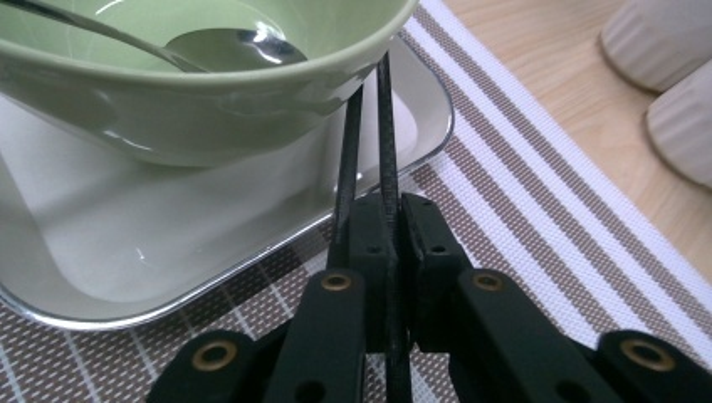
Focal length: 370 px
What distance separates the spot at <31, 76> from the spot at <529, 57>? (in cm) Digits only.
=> 22.2
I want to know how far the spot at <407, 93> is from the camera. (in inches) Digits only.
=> 6.2
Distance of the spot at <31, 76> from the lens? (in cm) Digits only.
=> 5.8
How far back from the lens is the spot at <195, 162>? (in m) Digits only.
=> 0.097
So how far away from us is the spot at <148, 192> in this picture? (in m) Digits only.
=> 0.116
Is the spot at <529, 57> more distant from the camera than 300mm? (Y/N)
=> N
